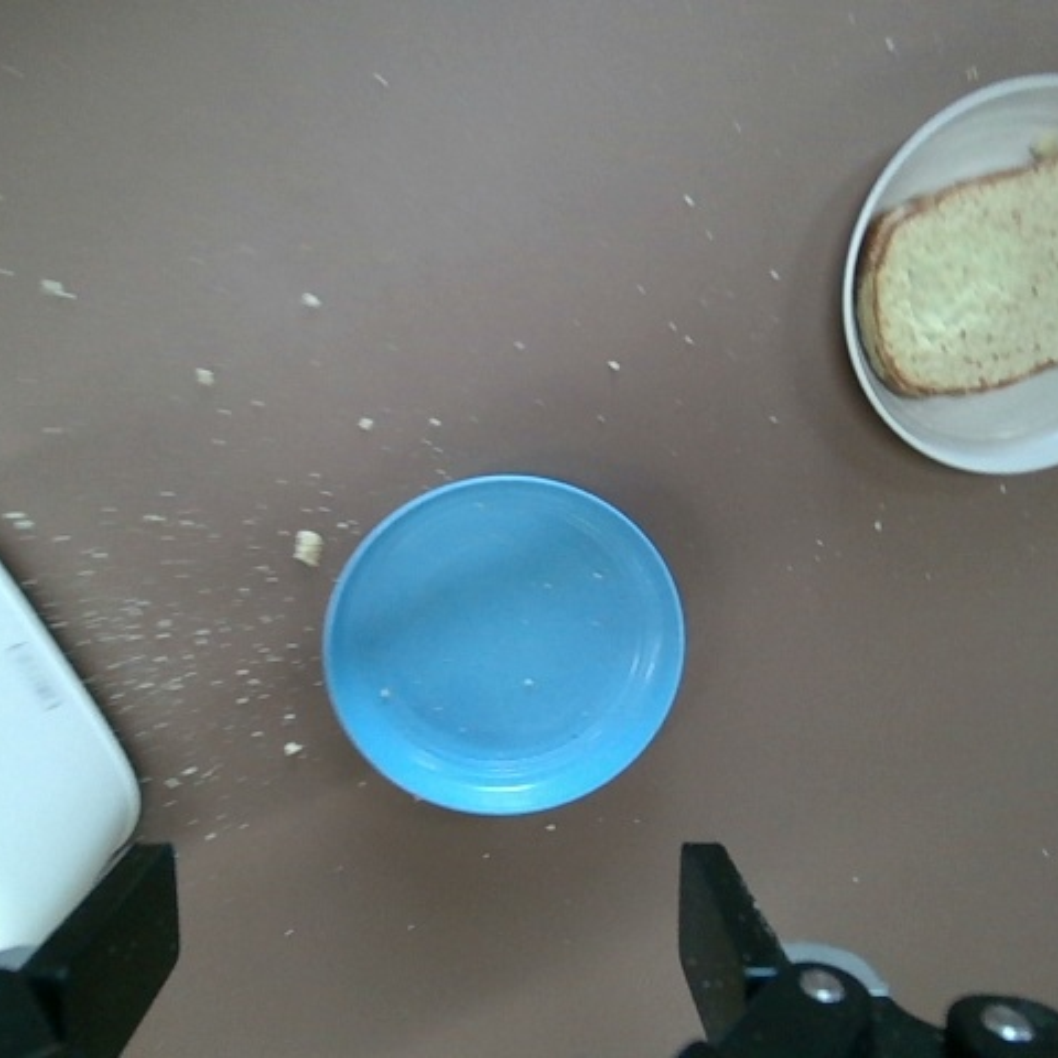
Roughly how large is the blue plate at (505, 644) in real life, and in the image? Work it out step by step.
True span ≈ 19.8 cm
Opposite edges: (325, 644), (682, 644)
Apparent span = 682 - 325 = 357 px
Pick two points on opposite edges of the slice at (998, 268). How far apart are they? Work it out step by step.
True span ≈ 10.7 cm
Opposite edges: (975, 180), (1026, 376)
Apparent span = sqrt((1026 - 975)^2 + (376 - 180)^2) = 203 px
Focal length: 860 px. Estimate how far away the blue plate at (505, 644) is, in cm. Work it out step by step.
Distance = focal length * true span / apparent span = 860 * 19.8 / 357 = 47.7 cm
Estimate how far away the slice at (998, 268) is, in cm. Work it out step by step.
Distance = focal length * true span / apparent span = 860 * 10.7 / 203 = 45.3 cm
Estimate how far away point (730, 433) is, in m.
0.475
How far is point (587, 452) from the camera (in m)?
0.472
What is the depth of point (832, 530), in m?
0.491
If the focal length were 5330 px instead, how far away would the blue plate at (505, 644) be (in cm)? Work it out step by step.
Distance = focal length * true span / apparent span = 5330 * 19.8 / 357 = 295.6 cm
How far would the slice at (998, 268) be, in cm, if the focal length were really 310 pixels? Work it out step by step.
Distance = focal length * true span / apparent span = 310 * 10.7 / 203 = 16.3 cm
